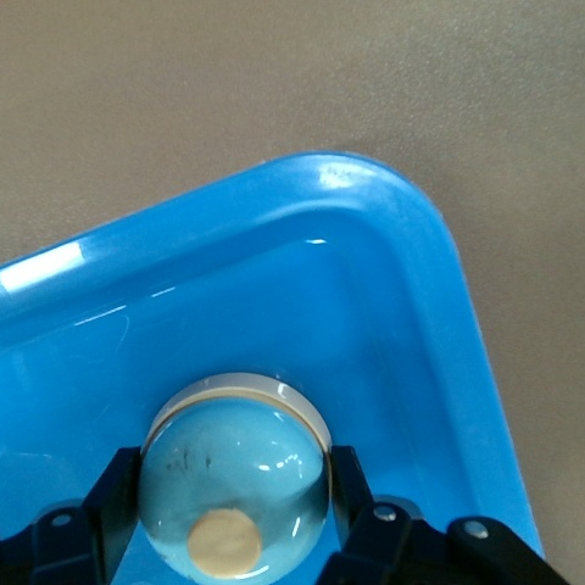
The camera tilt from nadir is 12 deg.
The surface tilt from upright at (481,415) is 90 deg.
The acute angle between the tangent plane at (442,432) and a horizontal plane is 75 deg.
